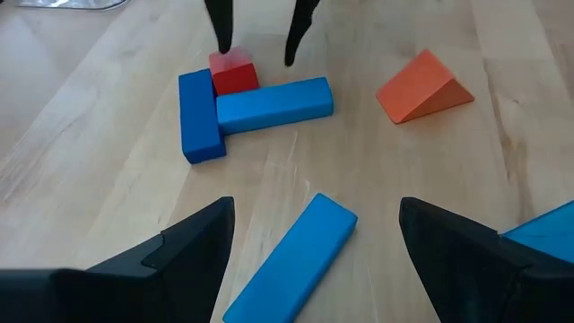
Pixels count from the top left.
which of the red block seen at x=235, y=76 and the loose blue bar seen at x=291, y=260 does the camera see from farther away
red block
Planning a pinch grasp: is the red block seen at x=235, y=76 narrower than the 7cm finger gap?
Yes
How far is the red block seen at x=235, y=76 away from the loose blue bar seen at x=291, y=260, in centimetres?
12.8
